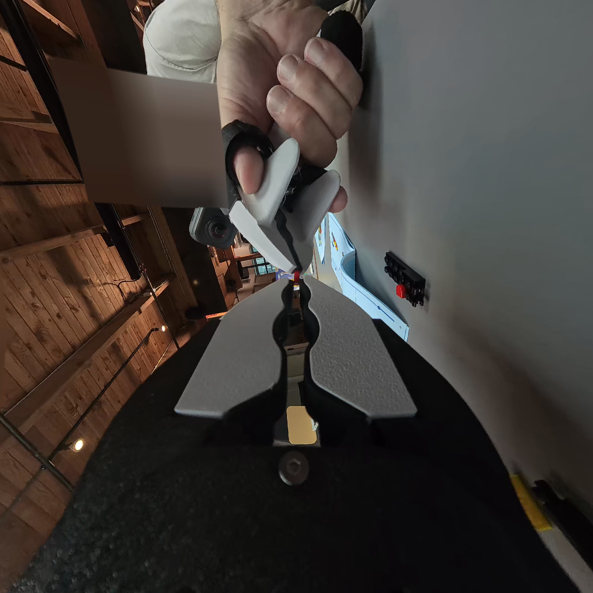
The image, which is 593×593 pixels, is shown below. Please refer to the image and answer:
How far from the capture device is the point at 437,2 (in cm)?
9.7

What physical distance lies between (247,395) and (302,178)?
162mm

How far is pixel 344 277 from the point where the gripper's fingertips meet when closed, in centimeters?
11.2

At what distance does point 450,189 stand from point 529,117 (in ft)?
0.123

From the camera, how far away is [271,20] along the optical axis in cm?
16.7

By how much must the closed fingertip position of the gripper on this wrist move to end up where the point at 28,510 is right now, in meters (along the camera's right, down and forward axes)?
(-2.348, 1.885, 2.034)

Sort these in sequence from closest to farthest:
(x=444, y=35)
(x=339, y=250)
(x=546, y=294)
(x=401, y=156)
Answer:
(x=546, y=294) < (x=444, y=35) < (x=401, y=156) < (x=339, y=250)

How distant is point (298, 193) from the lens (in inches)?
7.39

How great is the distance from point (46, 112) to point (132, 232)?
1.793 metres

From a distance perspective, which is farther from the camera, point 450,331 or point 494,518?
point 450,331

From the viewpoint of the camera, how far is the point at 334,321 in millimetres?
94

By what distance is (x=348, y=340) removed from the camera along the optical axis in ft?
0.279

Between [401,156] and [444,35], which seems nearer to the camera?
[444,35]

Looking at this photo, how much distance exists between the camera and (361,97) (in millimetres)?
185

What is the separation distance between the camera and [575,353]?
0.230 ft

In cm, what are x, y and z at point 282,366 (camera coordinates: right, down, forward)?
(-0.4, 2.1, 7.6)

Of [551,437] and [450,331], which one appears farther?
[450,331]

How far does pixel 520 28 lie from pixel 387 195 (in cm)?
10.3

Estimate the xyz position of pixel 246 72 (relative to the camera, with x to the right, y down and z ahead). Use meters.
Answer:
(-0.034, -0.152, 0.168)

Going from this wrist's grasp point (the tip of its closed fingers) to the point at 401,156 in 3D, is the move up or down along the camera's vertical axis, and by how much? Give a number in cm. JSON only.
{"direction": "up", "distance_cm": 7.1}

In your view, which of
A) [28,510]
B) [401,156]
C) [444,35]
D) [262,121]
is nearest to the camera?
[444,35]

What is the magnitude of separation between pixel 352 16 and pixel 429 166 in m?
0.117

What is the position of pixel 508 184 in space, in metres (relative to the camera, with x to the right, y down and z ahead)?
(0.069, -0.036, 0.081)

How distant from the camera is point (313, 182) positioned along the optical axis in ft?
0.588

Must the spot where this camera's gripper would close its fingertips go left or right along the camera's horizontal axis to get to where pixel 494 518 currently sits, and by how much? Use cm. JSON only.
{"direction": "right", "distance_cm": 3.7}

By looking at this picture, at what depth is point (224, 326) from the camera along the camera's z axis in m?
0.090

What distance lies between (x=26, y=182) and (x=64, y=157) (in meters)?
0.873
